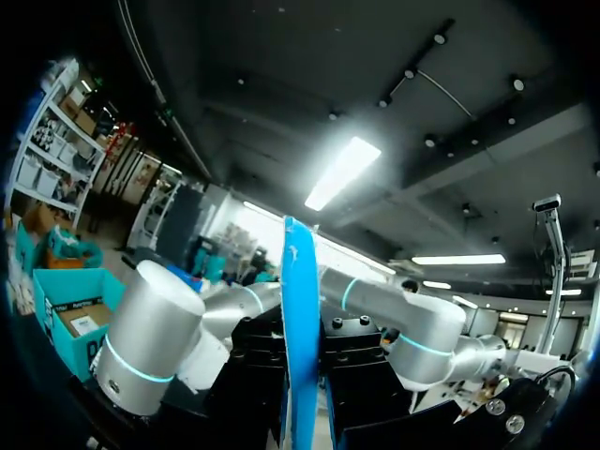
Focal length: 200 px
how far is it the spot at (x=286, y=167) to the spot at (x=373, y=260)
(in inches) 122.5
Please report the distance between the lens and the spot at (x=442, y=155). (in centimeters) 167.8
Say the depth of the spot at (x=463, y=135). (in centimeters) 134.5
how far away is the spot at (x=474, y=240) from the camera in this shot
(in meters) 2.430
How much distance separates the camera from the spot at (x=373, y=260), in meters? 4.807
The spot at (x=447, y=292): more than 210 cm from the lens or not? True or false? true
